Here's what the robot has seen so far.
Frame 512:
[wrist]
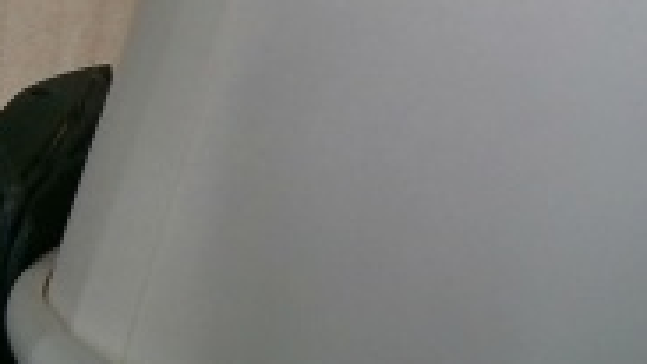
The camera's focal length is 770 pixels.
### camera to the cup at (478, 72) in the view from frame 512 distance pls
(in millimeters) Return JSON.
{"value_mm": 54}

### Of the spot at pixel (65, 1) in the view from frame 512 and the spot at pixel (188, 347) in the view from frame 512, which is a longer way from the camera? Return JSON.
{"value": "spot at pixel (65, 1) in the view from frame 512"}

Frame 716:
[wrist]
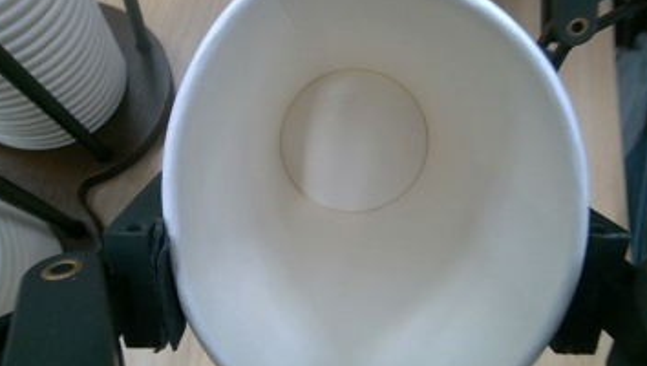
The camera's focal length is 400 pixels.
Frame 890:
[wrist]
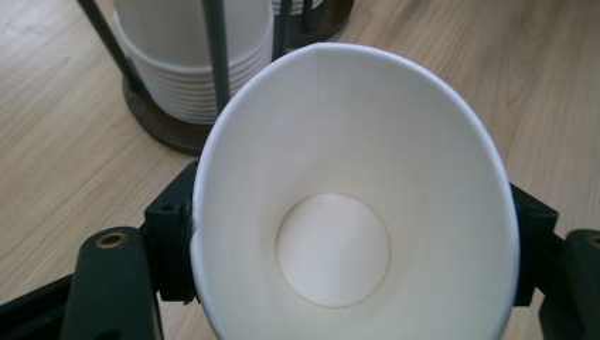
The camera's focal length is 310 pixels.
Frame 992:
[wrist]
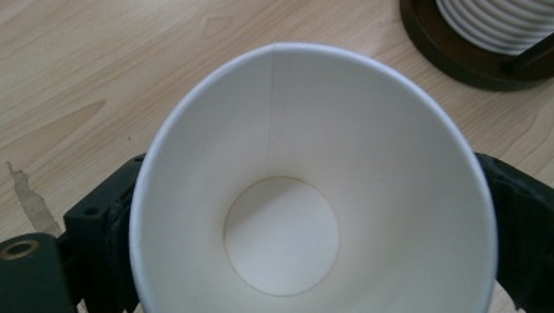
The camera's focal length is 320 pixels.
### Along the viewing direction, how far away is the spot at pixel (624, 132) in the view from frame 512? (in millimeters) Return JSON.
{"value_mm": 54}

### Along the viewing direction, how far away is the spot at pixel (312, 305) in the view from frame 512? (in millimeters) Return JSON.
{"value_mm": 56}

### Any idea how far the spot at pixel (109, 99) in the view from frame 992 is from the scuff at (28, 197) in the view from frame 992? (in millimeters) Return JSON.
{"value_mm": 60}

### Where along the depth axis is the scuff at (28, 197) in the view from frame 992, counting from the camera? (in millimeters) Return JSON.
{"value_mm": 148}

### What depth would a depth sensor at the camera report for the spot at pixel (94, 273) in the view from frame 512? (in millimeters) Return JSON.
{"value_mm": 63}

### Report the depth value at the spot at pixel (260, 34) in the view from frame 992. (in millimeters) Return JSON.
{"value_mm": 182}

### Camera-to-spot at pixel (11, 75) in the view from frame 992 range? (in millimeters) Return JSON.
{"value_mm": 166}

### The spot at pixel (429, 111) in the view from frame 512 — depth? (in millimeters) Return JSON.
{"value_mm": 55}

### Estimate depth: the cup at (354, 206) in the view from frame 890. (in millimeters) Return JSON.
{"value_mm": 137}

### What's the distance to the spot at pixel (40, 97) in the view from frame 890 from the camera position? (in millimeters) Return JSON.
{"value_mm": 189}

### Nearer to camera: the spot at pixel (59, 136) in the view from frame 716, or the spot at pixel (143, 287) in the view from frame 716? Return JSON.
{"value": "spot at pixel (143, 287) in the view from frame 716"}

